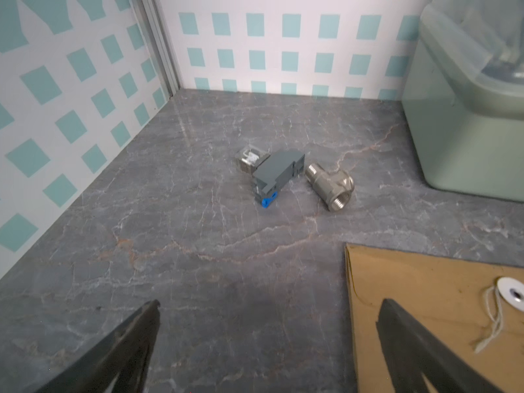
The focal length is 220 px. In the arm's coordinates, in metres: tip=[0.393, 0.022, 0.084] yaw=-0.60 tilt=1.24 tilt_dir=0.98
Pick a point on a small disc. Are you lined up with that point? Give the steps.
Small disc: pixel (514, 291)
Where the gripper would land if lowered straight down: (271, 352)
Error right in the picture: about 0.190 m
Error up in the picture: about 0.036 m
Picture right, in the arm's axes = (cos(yaw), sin(yaw)) = (cos(-0.60), sin(-0.60)) = (0.825, -0.565)
Picture up, in the arm's axes = (-sin(yaw), cos(yaw)) = (0.565, 0.825)
Move = error right * picture right + error up * picture up = 0.190 * (0.825, -0.565) + 0.036 * (0.565, 0.825) = (0.177, -0.078) m
New position = tip + move = (0.393, 0.022) + (0.177, -0.078) = (0.570, -0.056) m
Distance to move = sqrt(0.177^2 + (-0.078)^2) = 0.193 m
Lined up (within 0.02 m)? 0.193 >= 0.02, so no
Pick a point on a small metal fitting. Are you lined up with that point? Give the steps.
Small metal fitting: pixel (333, 186)
Where the gripper would land if lowered straight down: (271, 352)
Error right in the picture: about 0.064 m
Error up in the picture: about 0.126 m
Picture right, in the arm's axes = (cos(yaw), sin(yaw)) = (cos(-0.60), sin(-0.60)) = (0.825, -0.565)
Picture up, in the arm's axes = (-sin(yaw), cos(yaw)) = (0.565, 0.825)
Move = error right * picture right + error up * picture up = 0.064 * (0.825, -0.565) + 0.126 * (0.565, 0.825) = (0.124, 0.068) m
New position = tip + move = (0.393, 0.022) + (0.124, 0.068) = (0.517, 0.090) m
Distance to move = sqrt(0.124^2 + 0.068^2) = 0.141 m
Lined up (within 0.02 m)? 0.141 >= 0.02, so no
